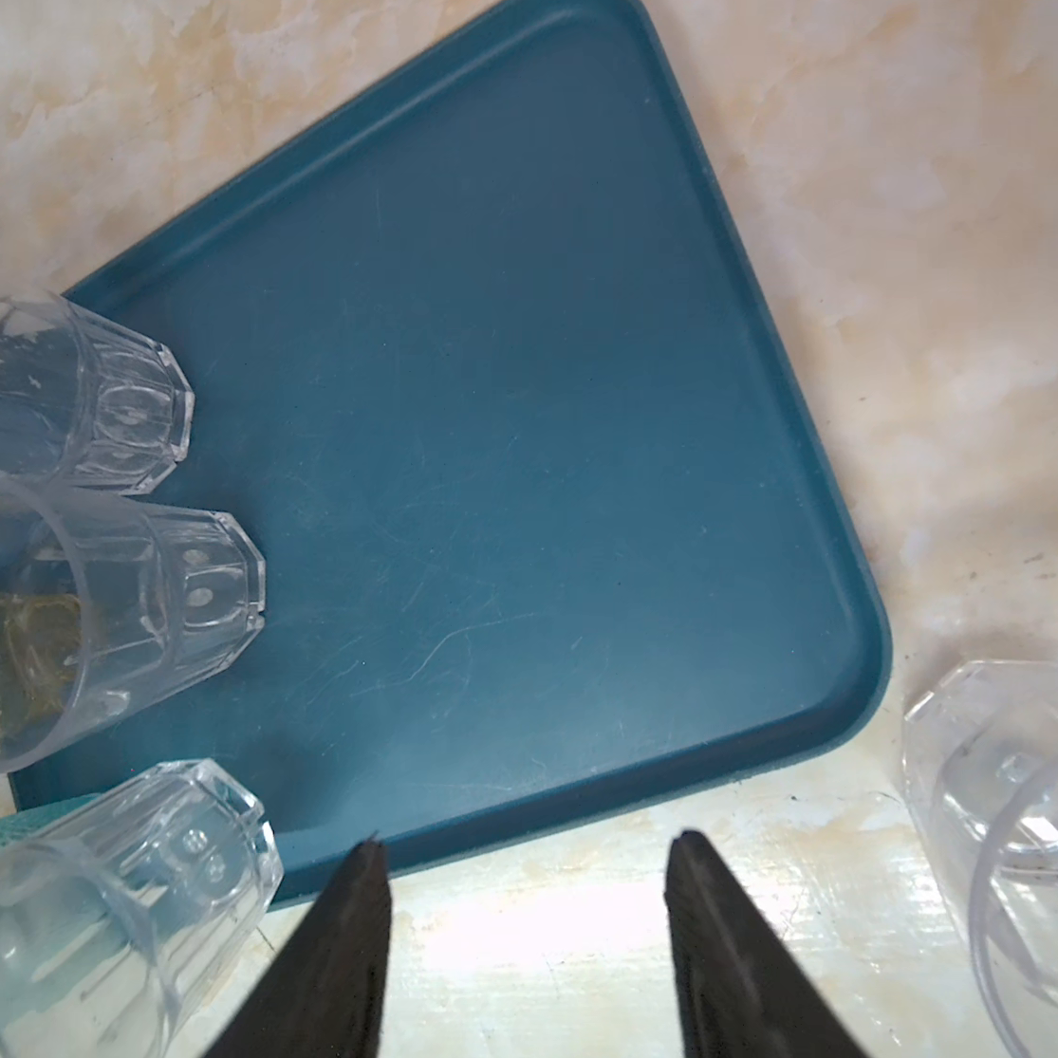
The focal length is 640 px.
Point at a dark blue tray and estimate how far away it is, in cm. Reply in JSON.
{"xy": [505, 441], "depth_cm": 24.9}
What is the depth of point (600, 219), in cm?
24.0
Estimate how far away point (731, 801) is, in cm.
22.7
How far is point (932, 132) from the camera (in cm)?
21.2
